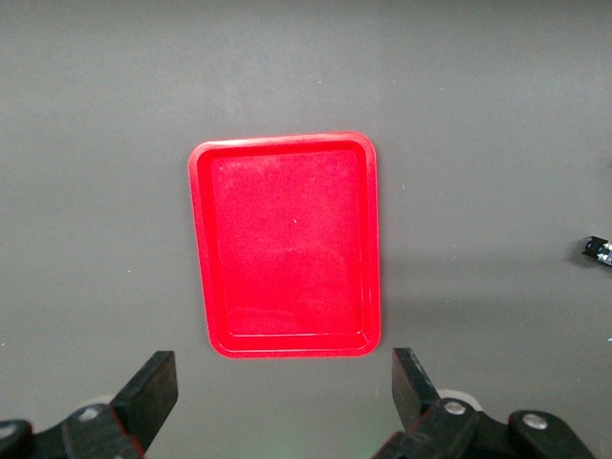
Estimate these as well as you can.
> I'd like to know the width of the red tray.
26.9 cm
